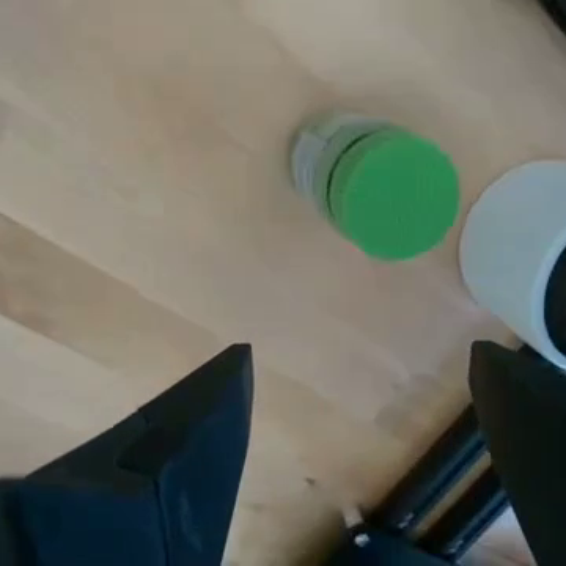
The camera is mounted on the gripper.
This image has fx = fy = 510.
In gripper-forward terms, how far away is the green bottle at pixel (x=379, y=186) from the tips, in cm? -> The axial distance from the jaws to the green bottle at pixel (x=379, y=186) is 7.6cm.
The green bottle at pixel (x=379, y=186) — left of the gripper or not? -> Nope.
